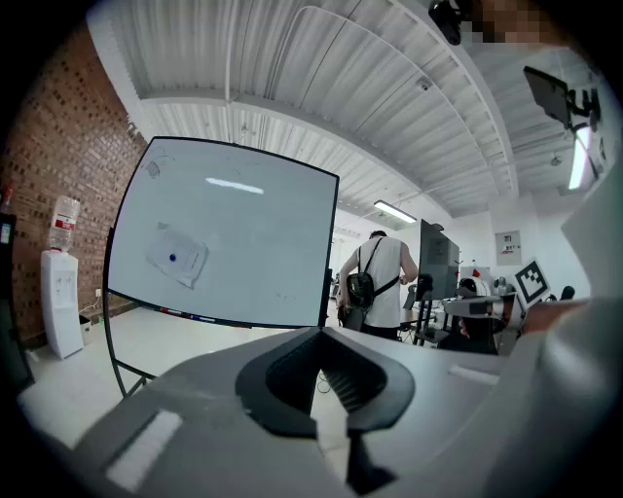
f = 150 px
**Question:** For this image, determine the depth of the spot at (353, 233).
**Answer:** Roughly 160.4 inches from the viewpoint.

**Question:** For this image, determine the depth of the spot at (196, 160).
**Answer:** Roughly 21.9 inches from the viewpoint.

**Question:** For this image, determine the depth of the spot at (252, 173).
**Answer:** Roughly 25.7 inches from the viewpoint.

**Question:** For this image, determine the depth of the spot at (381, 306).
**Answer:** Roughly 37.7 inches from the viewpoint.

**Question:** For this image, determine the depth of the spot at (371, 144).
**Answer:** Roughly 62.9 inches from the viewpoint.

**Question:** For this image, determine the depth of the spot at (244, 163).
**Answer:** Roughly 25.2 inches from the viewpoint.

